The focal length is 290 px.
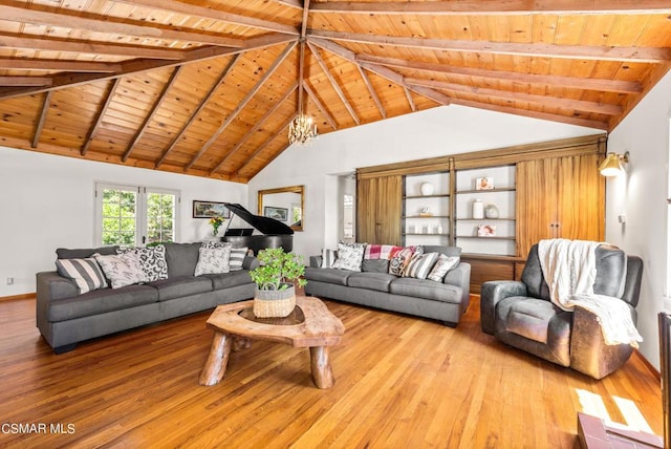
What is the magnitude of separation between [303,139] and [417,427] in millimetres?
3607

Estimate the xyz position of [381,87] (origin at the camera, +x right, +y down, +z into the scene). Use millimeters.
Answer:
(779, -2338, 4953)

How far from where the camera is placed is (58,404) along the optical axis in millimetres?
1897

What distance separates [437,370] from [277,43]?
13.3 feet

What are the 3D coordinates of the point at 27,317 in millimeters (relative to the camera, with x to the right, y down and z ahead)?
(-3912, 1180, 3686)

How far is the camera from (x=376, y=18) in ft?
9.46

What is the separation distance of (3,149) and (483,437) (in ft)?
23.6

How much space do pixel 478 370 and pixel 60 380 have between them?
3267 millimetres

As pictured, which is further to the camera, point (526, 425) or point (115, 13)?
point (115, 13)

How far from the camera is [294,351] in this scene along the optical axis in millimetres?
2697

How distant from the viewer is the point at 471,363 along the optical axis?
2521mm

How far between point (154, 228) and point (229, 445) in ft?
19.6

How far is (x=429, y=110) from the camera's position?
519 cm

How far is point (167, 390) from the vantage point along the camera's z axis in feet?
6.79

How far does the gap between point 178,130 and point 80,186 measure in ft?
6.69

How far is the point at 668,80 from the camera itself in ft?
7.36

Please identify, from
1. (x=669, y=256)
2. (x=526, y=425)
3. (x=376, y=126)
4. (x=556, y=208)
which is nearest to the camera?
(x=526, y=425)

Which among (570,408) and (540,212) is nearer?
(570,408)

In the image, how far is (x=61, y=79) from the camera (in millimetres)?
3781

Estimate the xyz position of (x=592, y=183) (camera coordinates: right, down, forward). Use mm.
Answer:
(3419, -550, 3852)

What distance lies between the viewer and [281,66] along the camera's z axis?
15.2 ft

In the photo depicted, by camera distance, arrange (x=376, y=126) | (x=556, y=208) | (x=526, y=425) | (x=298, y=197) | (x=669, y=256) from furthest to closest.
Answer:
(x=298, y=197)
(x=376, y=126)
(x=556, y=208)
(x=669, y=256)
(x=526, y=425)

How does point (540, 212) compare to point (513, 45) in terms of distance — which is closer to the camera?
point (513, 45)
